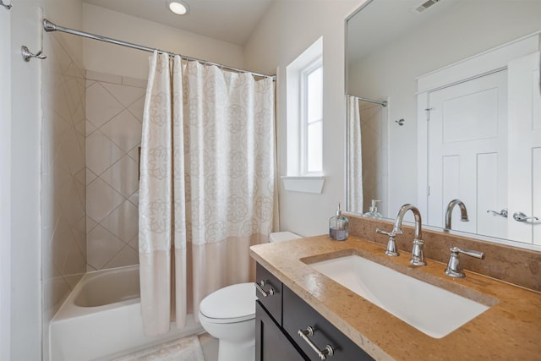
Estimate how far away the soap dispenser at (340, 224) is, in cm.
104.2
